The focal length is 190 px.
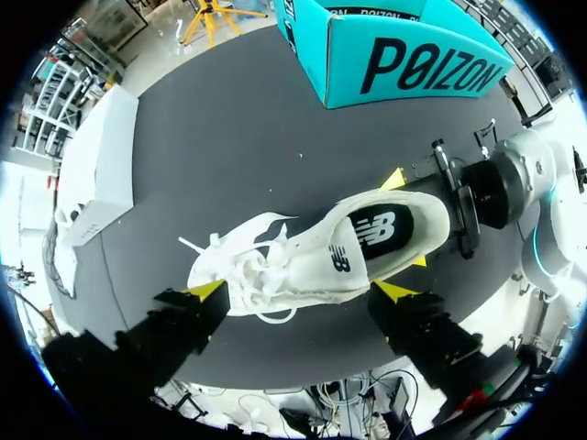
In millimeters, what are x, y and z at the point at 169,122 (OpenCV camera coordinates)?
(-243, -179, 278)

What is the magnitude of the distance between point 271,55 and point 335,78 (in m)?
0.186

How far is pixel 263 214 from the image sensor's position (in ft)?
0.800

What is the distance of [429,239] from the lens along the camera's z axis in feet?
0.456

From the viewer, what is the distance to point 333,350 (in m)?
0.229

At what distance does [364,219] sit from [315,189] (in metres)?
0.077

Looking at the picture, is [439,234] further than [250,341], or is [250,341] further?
[250,341]

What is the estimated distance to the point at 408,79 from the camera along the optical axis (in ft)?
0.611

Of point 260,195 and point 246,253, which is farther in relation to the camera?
point 260,195

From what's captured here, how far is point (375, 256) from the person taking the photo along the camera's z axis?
194 millimetres

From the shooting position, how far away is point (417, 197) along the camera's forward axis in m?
0.136

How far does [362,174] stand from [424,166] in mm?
83

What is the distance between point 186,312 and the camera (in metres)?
0.062

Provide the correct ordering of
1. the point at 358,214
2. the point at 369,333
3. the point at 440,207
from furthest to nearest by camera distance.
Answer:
the point at 369,333 → the point at 358,214 → the point at 440,207

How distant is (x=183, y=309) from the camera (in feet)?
0.203

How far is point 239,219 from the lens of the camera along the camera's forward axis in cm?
25.2

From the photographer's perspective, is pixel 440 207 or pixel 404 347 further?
pixel 440 207

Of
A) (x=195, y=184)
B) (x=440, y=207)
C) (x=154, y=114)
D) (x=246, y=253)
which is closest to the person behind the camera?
(x=440, y=207)

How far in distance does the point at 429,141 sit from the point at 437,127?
39 mm

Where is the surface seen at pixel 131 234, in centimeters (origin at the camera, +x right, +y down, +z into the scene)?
(-32.3, 3.6, 27.4)

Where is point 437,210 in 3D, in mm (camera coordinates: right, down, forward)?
(112, -4, 123)

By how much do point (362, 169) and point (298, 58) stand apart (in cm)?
22.5

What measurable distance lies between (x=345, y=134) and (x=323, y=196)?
3.71 inches
